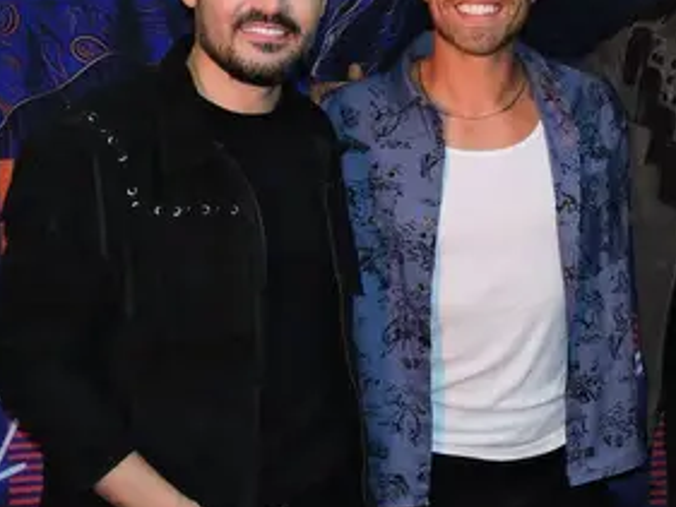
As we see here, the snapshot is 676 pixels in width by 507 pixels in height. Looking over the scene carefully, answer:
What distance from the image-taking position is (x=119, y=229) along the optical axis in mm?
1832

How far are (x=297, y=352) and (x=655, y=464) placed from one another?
153 cm

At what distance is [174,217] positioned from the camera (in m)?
1.85

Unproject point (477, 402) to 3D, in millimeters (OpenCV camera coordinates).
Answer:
(268, 285, 2219)

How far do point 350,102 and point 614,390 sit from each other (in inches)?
30.8

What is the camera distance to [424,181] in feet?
7.26

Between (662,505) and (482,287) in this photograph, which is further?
(662,505)

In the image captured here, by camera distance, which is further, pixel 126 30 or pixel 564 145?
pixel 126 30

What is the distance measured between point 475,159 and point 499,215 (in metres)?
0.12

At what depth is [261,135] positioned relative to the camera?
197 cm

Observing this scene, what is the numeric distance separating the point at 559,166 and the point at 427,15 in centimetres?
87

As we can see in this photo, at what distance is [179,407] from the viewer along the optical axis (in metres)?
1.87

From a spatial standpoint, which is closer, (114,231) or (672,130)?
(114,231)

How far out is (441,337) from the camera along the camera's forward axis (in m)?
2.23

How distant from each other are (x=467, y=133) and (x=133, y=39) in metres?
0.97

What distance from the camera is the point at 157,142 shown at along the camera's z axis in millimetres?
1878

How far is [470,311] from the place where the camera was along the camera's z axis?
7.27 feet

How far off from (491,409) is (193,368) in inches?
25.4

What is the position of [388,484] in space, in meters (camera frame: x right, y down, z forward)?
(0.10, 0.43, 2.21)

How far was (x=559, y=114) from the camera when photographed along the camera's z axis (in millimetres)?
2277

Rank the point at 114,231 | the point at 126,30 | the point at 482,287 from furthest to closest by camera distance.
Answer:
the point at 126,30 → the point at 482,287 → the point at 114,231

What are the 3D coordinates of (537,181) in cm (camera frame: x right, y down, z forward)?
(39, -14, 222)

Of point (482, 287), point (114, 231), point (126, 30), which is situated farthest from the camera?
point (126, 30)
